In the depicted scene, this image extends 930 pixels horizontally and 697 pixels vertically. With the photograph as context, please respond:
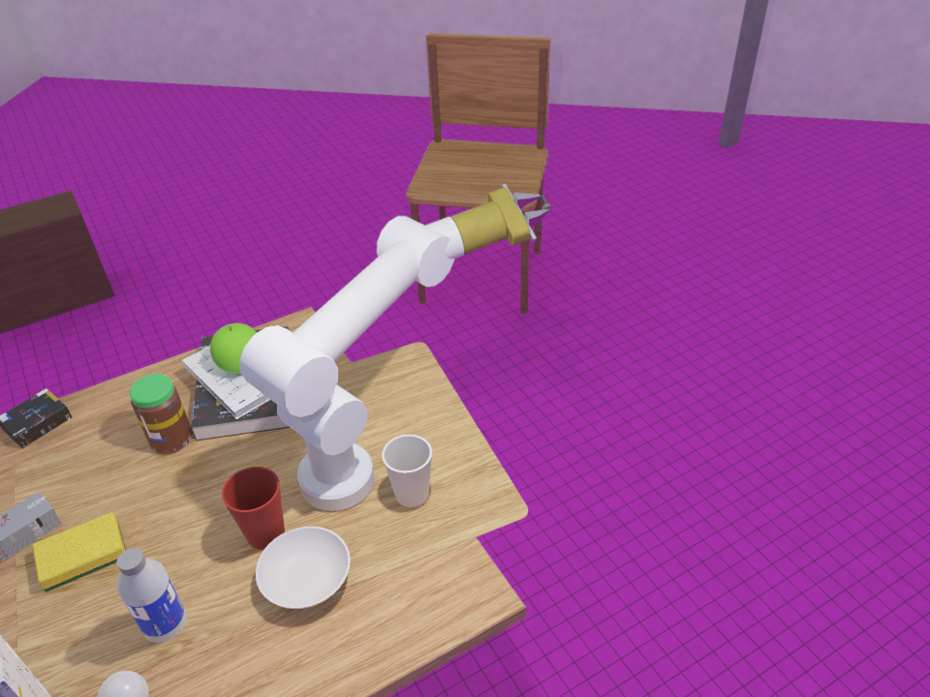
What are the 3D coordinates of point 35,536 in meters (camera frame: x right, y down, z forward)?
(-0.619, 0.272, 1.153)

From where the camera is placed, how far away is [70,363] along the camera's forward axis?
9.166 feet

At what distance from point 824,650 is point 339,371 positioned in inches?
54.55

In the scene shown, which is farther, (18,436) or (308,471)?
(18,436)

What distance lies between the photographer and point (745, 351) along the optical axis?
2721 mm

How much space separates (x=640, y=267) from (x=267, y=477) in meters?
2.254

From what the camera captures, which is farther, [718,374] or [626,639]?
[718,374]

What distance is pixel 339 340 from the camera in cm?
106.6

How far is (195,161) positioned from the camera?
12.674ft

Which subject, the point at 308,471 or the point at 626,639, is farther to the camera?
the point at 626,639

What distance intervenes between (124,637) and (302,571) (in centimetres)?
23.8

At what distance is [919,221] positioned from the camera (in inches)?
128.83

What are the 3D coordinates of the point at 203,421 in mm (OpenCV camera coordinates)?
(-418, 117, 1280)

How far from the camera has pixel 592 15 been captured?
12.692ft

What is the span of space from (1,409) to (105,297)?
59.4 cm

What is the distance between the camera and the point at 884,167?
359.7 centimetres

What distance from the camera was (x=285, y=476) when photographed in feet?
4.041

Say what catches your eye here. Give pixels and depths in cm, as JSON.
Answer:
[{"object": "sponge", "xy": [77, 552], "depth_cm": 111.0}]
